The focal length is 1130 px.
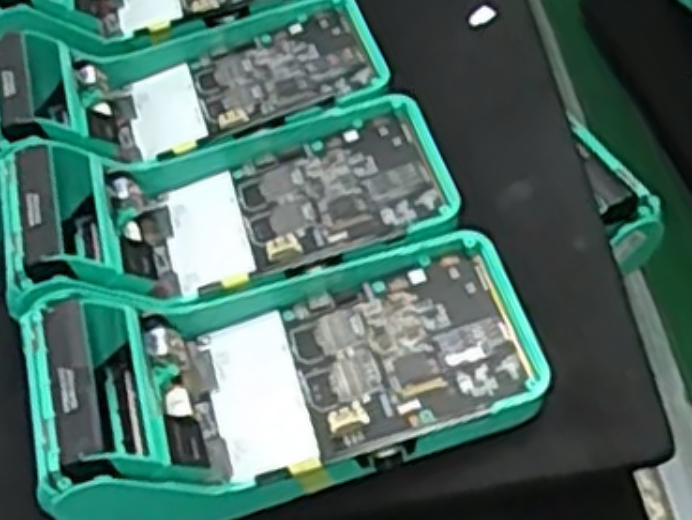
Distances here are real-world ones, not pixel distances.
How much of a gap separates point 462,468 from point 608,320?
76 mm

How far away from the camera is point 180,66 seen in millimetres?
524

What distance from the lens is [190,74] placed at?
52.2 centimetres

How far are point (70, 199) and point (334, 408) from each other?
0.143 meters

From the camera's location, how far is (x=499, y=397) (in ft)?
1.284

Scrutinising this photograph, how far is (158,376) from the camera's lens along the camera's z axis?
39.5 centimetres

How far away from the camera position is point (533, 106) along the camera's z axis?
1.559ft

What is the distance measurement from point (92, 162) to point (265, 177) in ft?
0.236

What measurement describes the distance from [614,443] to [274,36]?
242 millimetres

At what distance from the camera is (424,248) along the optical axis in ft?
1.397

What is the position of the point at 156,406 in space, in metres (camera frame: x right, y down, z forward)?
(-0.065, 0.050, 0.385)

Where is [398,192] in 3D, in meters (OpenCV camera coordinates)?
(0.020, -0.027, 0.449)

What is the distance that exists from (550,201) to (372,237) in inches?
2.86

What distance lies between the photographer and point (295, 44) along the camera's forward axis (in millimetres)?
514

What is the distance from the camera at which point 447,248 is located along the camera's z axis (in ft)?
1.399

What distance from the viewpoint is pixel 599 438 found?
0.395 metres

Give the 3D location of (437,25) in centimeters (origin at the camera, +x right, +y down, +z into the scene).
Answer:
(4.0, -10.5, 50.6)

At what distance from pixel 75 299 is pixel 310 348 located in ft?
0.289

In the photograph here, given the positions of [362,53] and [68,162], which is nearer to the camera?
[68,162]
